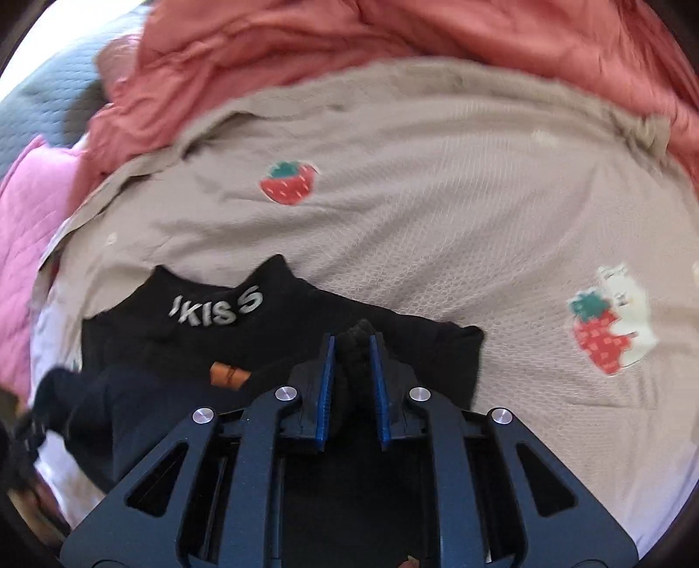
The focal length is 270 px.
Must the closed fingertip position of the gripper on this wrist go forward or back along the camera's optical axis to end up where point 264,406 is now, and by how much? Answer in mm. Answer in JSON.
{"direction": "back", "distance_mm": 60}

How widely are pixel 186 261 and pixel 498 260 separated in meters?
0.255

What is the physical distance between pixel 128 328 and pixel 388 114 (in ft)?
1.068

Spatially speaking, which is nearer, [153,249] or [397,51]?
[153,249]

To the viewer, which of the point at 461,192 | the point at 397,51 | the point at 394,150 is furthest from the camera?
the point at 397,51

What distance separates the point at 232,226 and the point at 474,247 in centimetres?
19.5

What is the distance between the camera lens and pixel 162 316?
0.178 meters

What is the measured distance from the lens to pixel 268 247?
0.199 metres

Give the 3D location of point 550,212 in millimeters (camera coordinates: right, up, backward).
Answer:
(158, 52, -164)

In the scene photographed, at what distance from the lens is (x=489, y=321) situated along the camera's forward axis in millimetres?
145

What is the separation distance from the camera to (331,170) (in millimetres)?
217

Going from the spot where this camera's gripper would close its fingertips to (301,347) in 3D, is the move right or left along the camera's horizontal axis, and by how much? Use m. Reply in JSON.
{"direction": "left", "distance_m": 0.027}

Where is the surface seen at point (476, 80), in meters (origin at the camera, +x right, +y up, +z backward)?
(0.150, 0.233, -0.226)

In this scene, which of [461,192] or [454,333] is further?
[461,192]

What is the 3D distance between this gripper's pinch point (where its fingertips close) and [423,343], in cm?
3.6

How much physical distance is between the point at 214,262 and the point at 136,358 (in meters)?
0.109

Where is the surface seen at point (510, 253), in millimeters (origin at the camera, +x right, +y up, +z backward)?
(109, 17, -159)

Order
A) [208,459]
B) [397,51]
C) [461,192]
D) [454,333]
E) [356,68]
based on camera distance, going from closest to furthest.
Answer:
[208,459]
[454,333]
[461,192]
[356,68]
[397,51]

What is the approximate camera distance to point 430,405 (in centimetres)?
7.0

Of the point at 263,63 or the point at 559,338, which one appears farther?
the point at 263,63

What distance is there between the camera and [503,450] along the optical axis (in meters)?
0.050

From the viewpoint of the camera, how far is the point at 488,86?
8.78 inches

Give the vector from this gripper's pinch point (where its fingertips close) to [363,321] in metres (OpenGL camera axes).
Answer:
(0.006, 0.015, -0.008)

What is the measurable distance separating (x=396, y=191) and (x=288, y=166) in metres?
0.106

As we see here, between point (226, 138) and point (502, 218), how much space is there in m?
0.328

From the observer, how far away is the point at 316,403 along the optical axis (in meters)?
0.075

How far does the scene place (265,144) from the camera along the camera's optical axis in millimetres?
265
